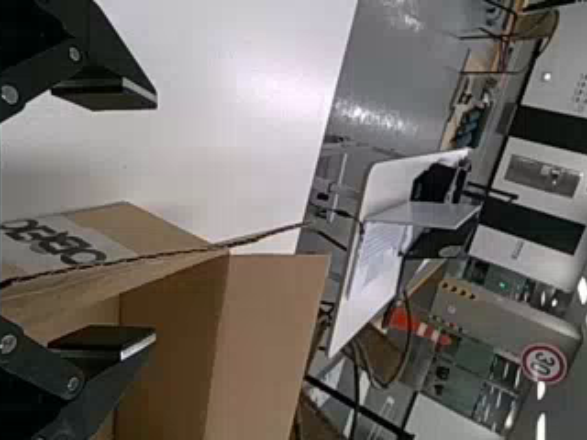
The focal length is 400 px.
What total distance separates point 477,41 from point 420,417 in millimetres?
9858

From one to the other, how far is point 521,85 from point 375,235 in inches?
365.29

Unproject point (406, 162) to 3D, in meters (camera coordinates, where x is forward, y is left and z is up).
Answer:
(1.211, -0.354, 0.181)

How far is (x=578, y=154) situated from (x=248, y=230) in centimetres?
975.2

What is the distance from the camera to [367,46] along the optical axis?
2.414 m

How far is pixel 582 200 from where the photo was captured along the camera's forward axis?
7947 mm

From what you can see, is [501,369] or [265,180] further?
[501,369]

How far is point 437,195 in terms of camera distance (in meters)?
1.374

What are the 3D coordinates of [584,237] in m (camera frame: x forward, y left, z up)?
(8.024, -6.339, -0.384)

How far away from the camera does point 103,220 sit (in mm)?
293

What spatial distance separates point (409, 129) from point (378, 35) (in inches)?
41.14

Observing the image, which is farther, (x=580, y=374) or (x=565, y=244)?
(x=565, y=244)

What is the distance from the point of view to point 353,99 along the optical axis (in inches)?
97.14

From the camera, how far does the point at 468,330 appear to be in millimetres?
7186

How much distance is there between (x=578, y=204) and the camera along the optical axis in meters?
8.000

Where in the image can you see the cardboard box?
[263,319]

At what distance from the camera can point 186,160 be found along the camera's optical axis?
35.7 centimetres
